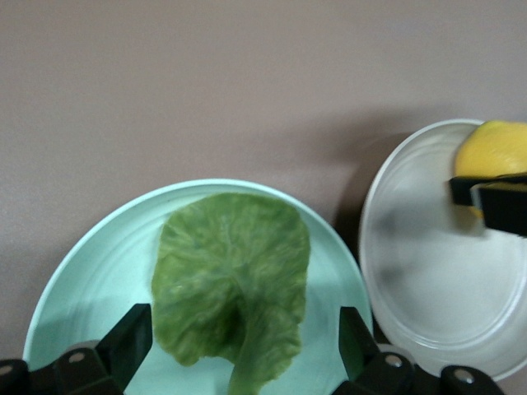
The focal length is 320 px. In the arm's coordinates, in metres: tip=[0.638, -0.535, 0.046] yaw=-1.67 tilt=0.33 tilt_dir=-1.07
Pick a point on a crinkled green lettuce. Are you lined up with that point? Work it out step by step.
Crinkled green lettuce: at (231, 281)
Where the gripper would land: (232, 304)
Offset right in the picture ≈ 0.000 m
Offset up in the picture ≈ 0.015 m
Picture right, in the arm's axes = (cos(yaw), sin(yaw)) = (cos(-1.67), sin(-1.67)) = (-0.099, -0.995)
Picture up, in the arm's axes = (-sin(yaw), cos(yaw)) = (0.995, -0.099)
Move = offset right × picture right + offset up × picture up = 0.000 × (-0.099, -0.995) + 0.015 × (0.995, -0.099) = (0.015, -0.001) m
Target = tip + move = (0.638, -0.535) + (0.015, -0.001) = (0.653, -0.536) m
Distance to move = √(0.015² + (-0.001)²) = 0.015 m
Lined up (within 0.02 m)? 0.015 < 0.02, so yes
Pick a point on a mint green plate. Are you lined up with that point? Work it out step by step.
Mint green plate: at (95, 242)
Where the gripper would land: (232, 304)
Offset right in the picture ≈ -0.080 m
Offset up in the picture ≈ 0.042 m
Picture right, in the arm's axes = (cos(yaw), sin(yaw)) = (cos(-1.67), sin(-1.67)) = (-0.099, -0.995)
Picture up, in the arm's axes = (-sin(yaw), cos(yaw)) = (0.995, -0.099)
Move = offset right × picture right + offset up × picture up = -0.080 × (-0.099, -0.995) + 0.042 × (0.995, -0.099) = (0.050, 0.075) m
Target = tip + move = (0.638, -0.535) + (0.050, 0.075) = (0.688, -0.460) m
Distance to move = √(0.050² + 0.075²) = 0.090 m
Lined up (within 0.02 m)? 0.090 ≥ 0.02, so no
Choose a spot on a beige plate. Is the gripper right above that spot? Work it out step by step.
Beige plate: at (428, 281)
Where the gripper would land: (232, 304)
Offset right in the picture ≈ 0.164 m
Offset up in the picture ≈ 0.003 m
Picture right, in the arm's axes = (cos(yaw), sin(yaw)) = (cos(-1.67), sin(-1.67)) = (-0.099, -0.995)
Picture up, in the arm's axes = (-sin(yaw), cos(yaw)) = (0.995, -0.099)
Move = offset right × picture right + offset up × picture up = 0.164 × (-0.099, -0.995) + 0.003 × (0.995, -0.099) = (-0.013, -0.163) m
Target = tip + move = (0.638, -0.535) + (-0.013, -0.163) = (0.625, -0.698) m
Distance to move = √((-0.013)² + (-0.163)²) = 0.164 m
Lined up (within 0.02 m)? 0.164 ≥ 0.02, so no
